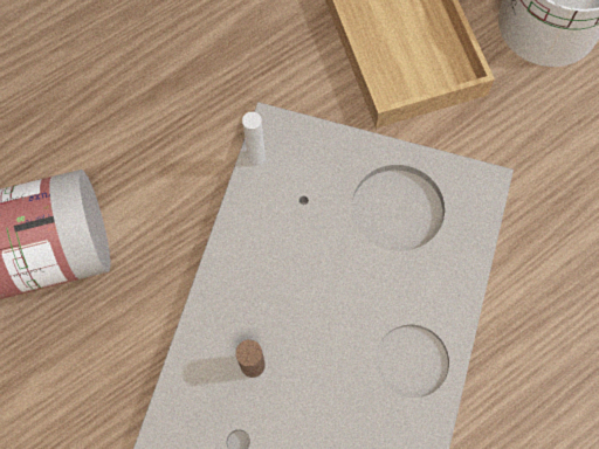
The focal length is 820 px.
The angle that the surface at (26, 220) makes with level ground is 6 degrees.
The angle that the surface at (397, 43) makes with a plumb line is 90 degrees.
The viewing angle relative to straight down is 20 degrees.
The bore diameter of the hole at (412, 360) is 3.8 centimeters.
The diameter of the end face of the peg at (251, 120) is 1.0 centimeters.
